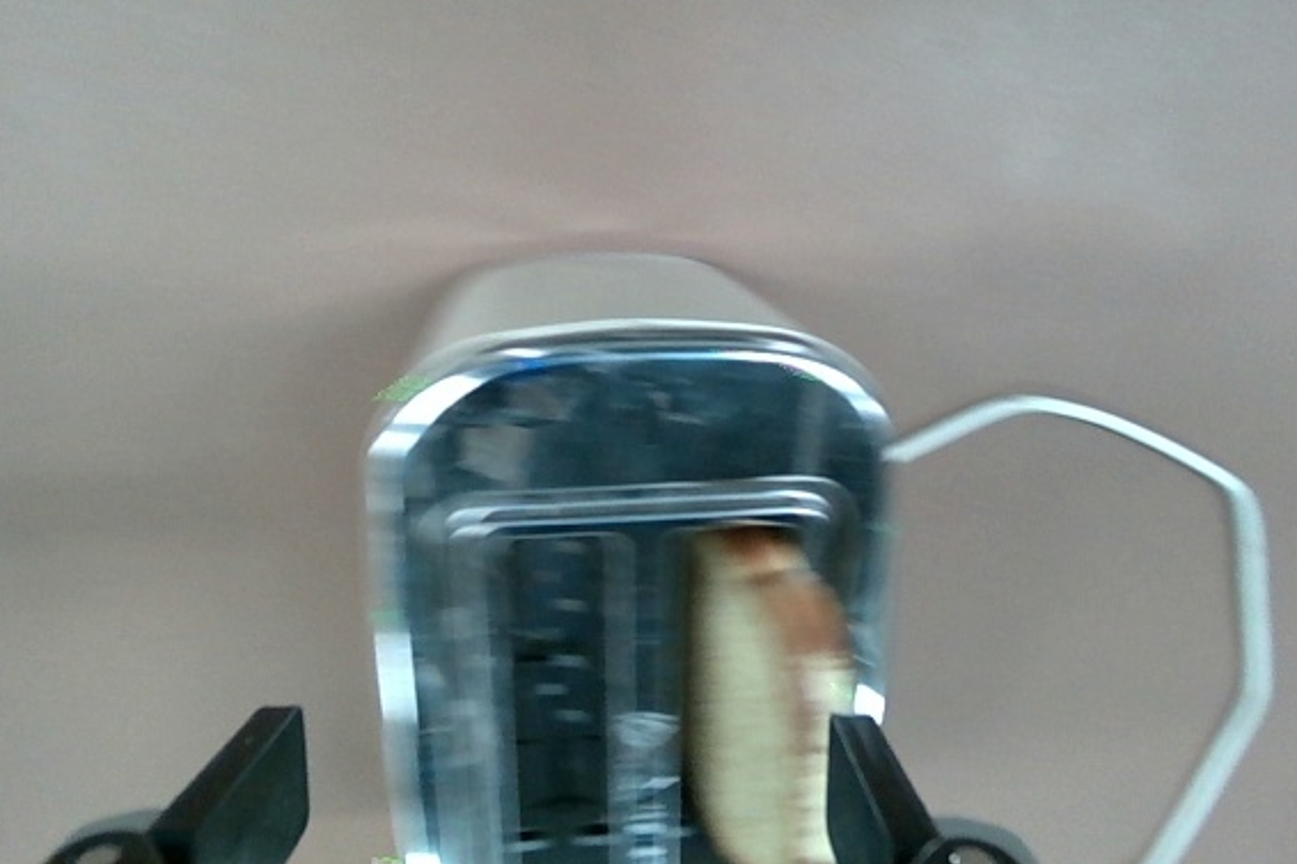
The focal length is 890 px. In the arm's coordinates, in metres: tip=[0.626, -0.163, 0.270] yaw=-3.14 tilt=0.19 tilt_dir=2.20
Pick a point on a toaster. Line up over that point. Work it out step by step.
Toaster: pixel (631, 544)
Spot straight below the gripper: (555, 536)
Error right in the picture ≈ 0.022 m
Error up in the picture ≈ -0.005 m
Picture right, in the arm's axes = (cos(yaw), sin(yaw)) = (cos(-3.14), sin(-3.14)) = (-1.000, -0.002)
Picture up, in the arm's axes = (-sin(yaw), cos(yaw)) = (0.002, -1.000)
Move = error right * picture right + error up * picture up = 0.022 * (-1.000, -0.002) + (-0.005) * (0.002, -1.000) = (-0.022, 0.005) m
Goal = tip + move = (0.626, -0.163) + (-0.022, 0.005) = (0.604, -0.158) m
Distance to move = sqrt((-0.022)^2 + 0.005^2) = 0.023 m
Already lined up (within 0.02 m)? 0.023 >= 0.02, so no
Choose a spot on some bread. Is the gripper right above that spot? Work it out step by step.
Bread: pixel (764, 716)
Spot straight below the gripper: (555, 536)
Error right in the picture ≈ 0.057 m
Error up in the picture ≈ -0.050 m
Picture right, in the arm's axes = (cos(yaw), sin(yaw)) = (cos(-3.14), sin(-3.14)) = (-1.000, -0.002)
Picture up, in the arm's axes = (-sin(yaw), cos(yaw)) = (0.002, -1.000)
Move = error right * picture right + error up * picture up = 0.057 * (-1.000, -0.002) + (-0.050) * (0.002, -1.000) = (-0.057, 0.050) m
Goal = tip + move = (0.626, -0.163) + (-0.057, 0.050) = (0.569, -0.113) m
Distance to move = sqrt((-0.057)^2 + 0.050^2) = 0.076 m
Lined up (within 0.02 m)? 0.076 >= 0.02, so no
